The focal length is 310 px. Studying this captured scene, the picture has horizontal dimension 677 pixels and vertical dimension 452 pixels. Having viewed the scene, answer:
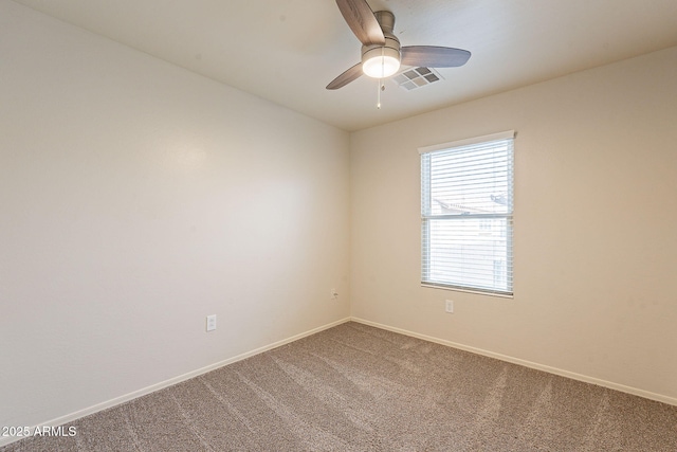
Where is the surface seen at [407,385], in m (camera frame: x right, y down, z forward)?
(0.55, 1.26, 2.41)

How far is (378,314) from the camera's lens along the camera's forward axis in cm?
383

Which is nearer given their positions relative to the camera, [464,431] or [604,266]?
[464,431]

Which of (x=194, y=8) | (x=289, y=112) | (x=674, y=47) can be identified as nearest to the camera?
(x=194, y=8)

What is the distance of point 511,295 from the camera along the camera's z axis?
2.86m

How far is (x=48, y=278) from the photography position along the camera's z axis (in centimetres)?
190

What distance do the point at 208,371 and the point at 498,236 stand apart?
9.57ft

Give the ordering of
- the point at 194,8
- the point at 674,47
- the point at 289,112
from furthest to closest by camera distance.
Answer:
the point at 289,112
the point at 674,47
the point at 194,8

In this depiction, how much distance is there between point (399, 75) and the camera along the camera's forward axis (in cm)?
256

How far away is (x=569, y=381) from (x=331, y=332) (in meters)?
2.26

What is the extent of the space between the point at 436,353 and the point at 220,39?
325 centimetres

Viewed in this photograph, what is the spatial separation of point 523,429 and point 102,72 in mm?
3613

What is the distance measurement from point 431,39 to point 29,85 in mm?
2555

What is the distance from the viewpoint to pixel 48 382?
189 cm

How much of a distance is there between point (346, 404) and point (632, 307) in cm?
226

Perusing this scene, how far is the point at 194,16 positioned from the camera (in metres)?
1.91

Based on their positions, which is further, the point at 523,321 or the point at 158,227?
the point at 523,321

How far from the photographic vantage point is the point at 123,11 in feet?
6.10

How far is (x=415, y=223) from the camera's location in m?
3.49

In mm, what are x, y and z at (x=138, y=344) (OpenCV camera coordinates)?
(-1479, 874, 2258)

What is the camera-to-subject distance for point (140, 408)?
2102mm

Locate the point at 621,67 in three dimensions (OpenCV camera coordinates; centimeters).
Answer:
(217, -122, 235)

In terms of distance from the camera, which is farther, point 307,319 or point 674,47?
point 307,319
